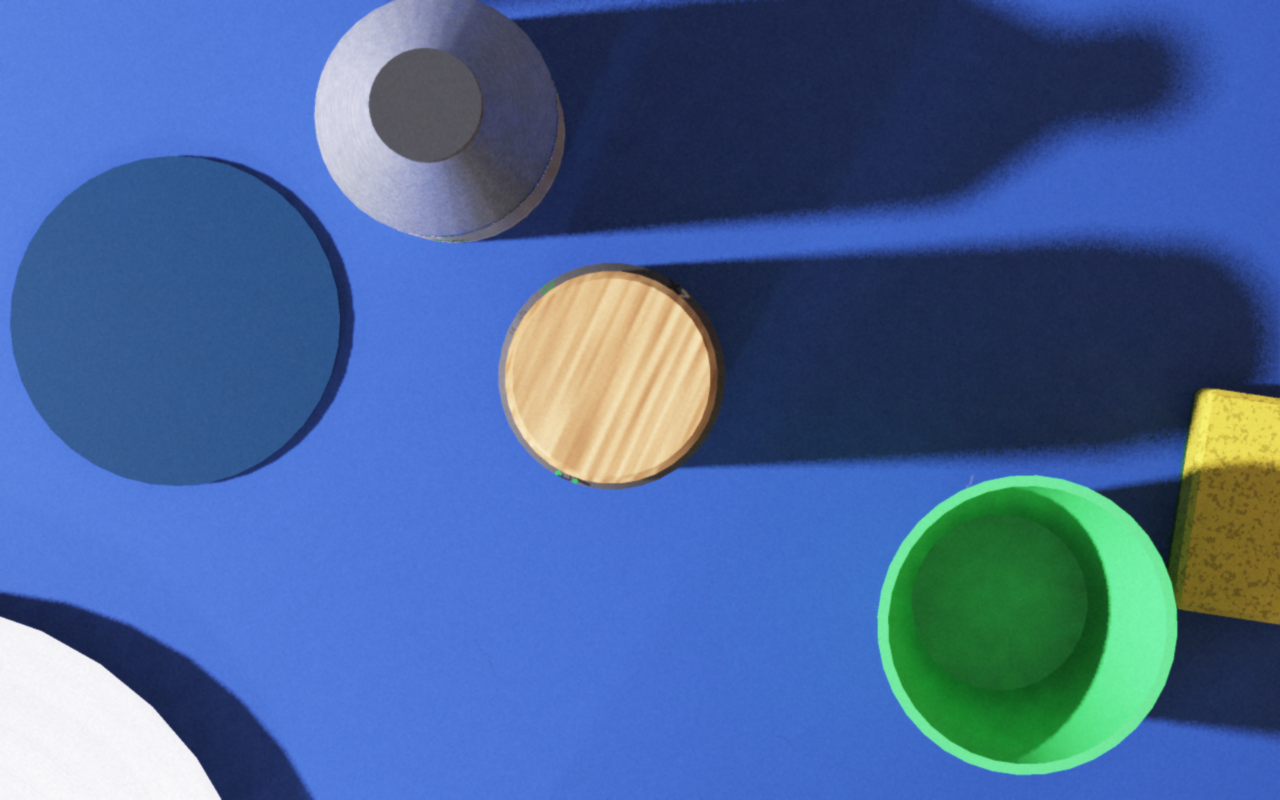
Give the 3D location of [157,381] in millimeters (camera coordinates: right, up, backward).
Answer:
(-150, 6, -1197)

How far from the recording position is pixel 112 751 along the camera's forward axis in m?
1.188

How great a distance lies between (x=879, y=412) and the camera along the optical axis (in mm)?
1202

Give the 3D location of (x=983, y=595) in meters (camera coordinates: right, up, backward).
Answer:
(0.107, -0.061, -1.199)

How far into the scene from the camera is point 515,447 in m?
1.202

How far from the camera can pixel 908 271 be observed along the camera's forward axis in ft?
3.939

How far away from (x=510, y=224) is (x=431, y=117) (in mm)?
145

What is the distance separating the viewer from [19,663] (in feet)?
3.883

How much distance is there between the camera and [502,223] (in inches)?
44.17

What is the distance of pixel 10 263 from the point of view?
1200mm

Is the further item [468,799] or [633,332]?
[468,799]

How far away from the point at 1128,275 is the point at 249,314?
274 mm

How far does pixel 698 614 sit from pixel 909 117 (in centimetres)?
16.8

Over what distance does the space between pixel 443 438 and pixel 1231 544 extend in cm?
24.5

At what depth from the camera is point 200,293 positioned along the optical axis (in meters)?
1.197

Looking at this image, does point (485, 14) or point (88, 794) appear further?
point (88, 794)

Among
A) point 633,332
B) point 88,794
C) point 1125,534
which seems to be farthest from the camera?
point 88,794
